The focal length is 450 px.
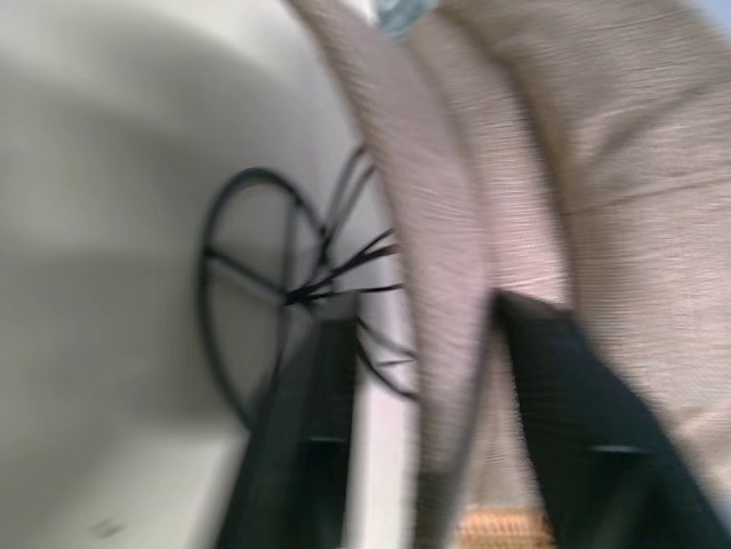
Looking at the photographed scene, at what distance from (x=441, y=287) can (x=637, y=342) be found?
5.2cm

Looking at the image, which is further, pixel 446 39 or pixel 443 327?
pixel 446 39

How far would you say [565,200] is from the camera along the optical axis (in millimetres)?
111

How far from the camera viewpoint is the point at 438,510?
0.077 m

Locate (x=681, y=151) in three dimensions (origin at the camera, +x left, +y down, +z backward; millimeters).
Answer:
(-71, -27, -99)

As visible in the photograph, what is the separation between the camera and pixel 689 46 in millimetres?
103

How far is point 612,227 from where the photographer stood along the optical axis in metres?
0.103

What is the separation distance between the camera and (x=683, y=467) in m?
0.063

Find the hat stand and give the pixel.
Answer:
[247, 299]

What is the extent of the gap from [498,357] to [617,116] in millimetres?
64

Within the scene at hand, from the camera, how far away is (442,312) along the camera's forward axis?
82 millimetres

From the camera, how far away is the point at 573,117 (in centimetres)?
11.0

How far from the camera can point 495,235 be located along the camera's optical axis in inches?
4.19

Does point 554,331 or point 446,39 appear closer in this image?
point 554,331

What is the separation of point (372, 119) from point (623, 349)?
76 mm

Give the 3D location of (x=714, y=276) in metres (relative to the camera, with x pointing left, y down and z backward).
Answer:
(-0.076, 0.000, -0.095)

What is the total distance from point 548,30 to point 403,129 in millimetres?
63
